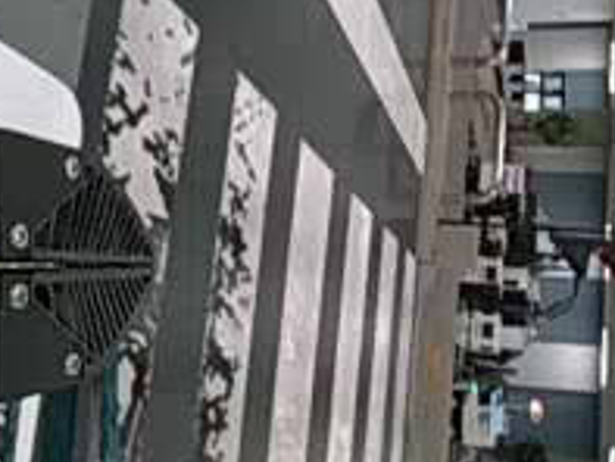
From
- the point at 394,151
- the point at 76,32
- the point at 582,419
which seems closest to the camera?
the point at 76,32

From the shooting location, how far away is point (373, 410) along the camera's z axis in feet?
16.265

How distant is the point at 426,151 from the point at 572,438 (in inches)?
351.72

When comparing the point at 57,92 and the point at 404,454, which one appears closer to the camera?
the point at 57,92

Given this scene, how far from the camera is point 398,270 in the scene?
5.595 metres

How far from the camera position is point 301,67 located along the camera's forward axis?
3.285 metres

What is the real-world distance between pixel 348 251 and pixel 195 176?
1.931m

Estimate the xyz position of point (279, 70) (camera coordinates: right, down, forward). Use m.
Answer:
(-0.116, -0.704, 3.035)

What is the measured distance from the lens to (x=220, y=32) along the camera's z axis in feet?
8.206

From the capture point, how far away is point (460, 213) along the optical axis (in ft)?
22.472

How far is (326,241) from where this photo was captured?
375.1 cm

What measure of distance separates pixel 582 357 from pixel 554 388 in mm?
857

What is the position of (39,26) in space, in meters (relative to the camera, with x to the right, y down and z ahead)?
(-0.615, -0.471, 1.640)

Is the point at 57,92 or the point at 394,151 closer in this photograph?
the point at 57,92

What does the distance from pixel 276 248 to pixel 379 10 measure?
2.355 m

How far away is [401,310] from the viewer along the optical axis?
18.860 ft

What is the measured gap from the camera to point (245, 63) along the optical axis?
2714 millimetres

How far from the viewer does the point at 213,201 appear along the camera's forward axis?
8.195ft

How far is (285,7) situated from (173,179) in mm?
1244

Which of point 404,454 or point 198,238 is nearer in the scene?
point 198,238

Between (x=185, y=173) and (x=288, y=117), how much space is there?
0.971 m

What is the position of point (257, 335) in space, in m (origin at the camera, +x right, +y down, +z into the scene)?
(-0.207, 0.447, 2.891)

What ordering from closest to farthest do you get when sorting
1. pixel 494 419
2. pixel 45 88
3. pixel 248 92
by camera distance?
pixel 45 88, pixel 248 92, pixel 494 419
